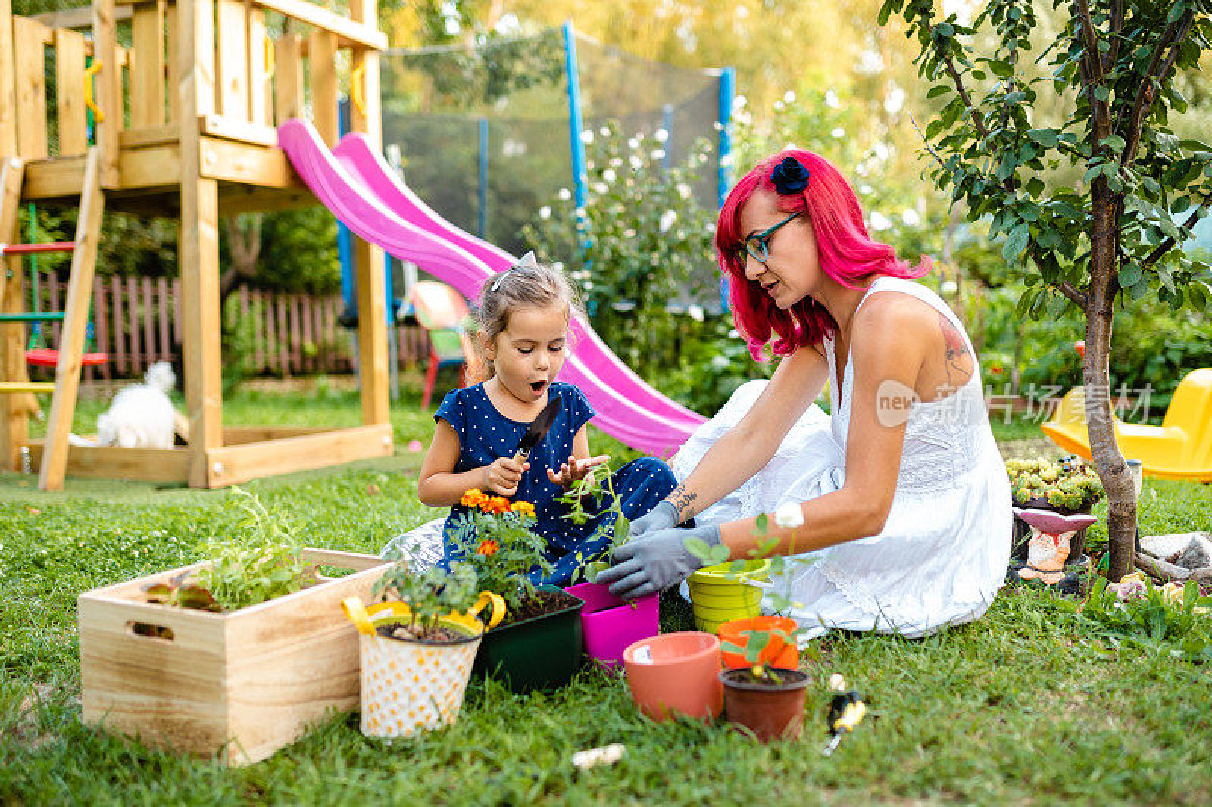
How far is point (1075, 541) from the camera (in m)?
2.770
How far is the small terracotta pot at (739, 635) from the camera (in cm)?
183.3
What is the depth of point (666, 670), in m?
1.764
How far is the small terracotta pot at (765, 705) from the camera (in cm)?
167.8
